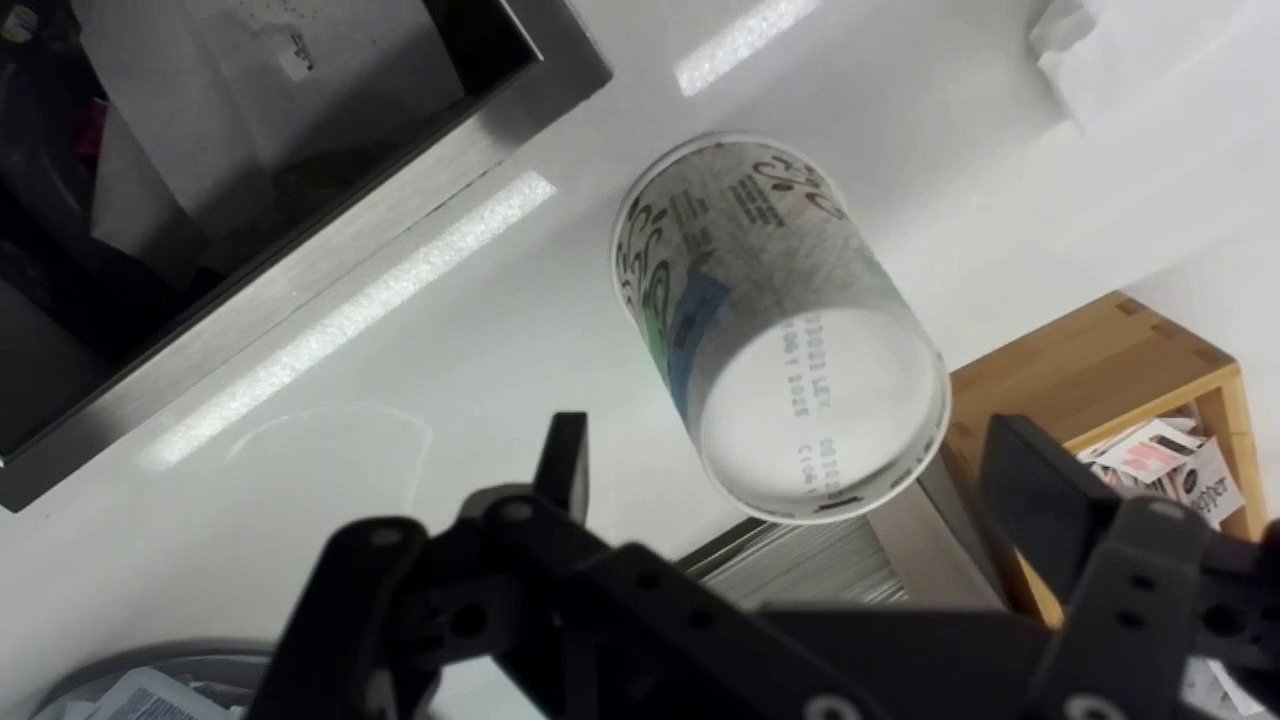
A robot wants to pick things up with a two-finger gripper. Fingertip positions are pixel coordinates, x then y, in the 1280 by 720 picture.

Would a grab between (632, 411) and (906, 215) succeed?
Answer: Yes

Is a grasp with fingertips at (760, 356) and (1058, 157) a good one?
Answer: No

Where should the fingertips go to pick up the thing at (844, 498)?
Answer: [[644, 421], [923, 257]]

